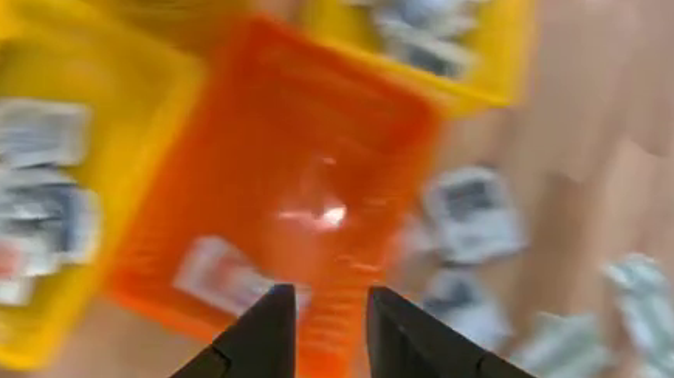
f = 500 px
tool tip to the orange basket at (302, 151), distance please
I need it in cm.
19.3
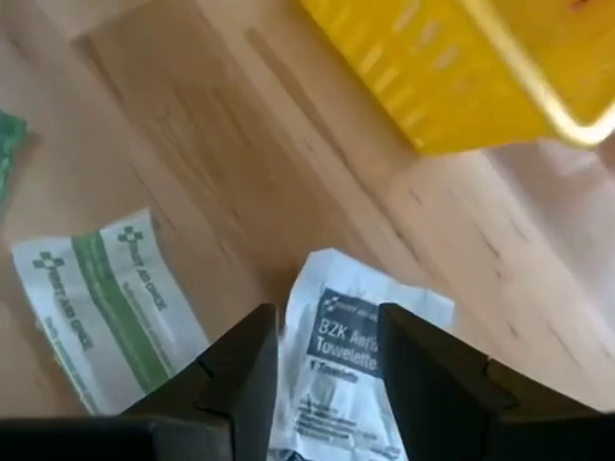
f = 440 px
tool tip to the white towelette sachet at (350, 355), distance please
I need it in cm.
1.9
